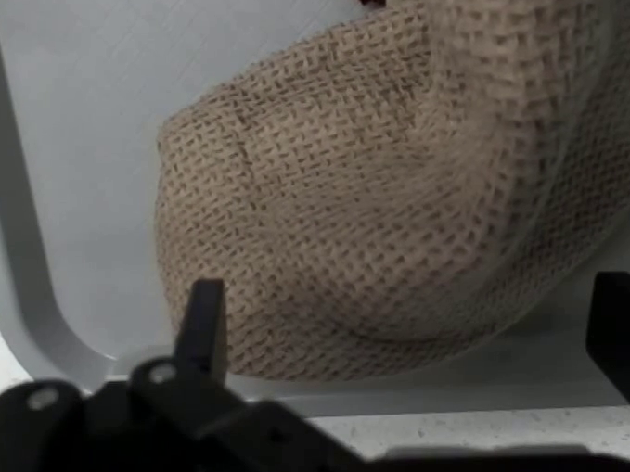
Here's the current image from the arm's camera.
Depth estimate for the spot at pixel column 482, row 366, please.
Its depth is about 11.3 inches.
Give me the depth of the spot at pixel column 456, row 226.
The spot at pixel column 456, row 226 sits about 6.3 inches away.
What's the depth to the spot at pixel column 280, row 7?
Around 9.5 inches.
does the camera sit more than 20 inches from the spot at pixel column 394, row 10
No.
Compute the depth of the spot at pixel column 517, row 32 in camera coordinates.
I'd estimate 5.2 inches.
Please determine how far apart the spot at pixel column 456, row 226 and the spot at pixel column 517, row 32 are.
That's roughly 1.9 inches.
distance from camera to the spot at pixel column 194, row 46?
Approximately 9.7 inches.
